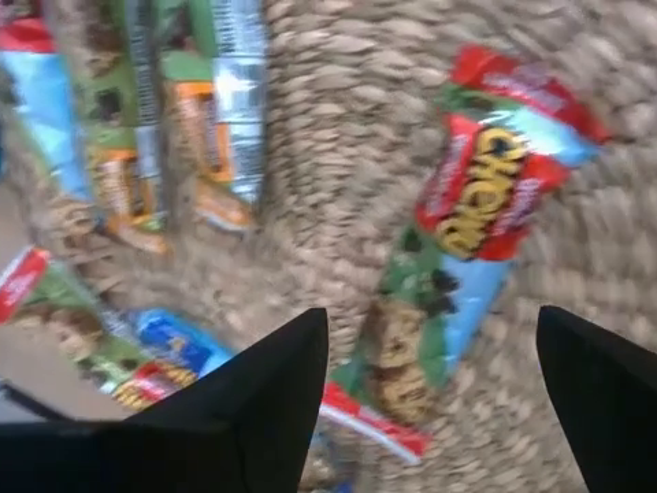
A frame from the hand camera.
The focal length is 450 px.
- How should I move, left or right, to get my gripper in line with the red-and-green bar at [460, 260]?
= right
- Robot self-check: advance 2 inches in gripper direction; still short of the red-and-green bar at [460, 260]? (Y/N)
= N
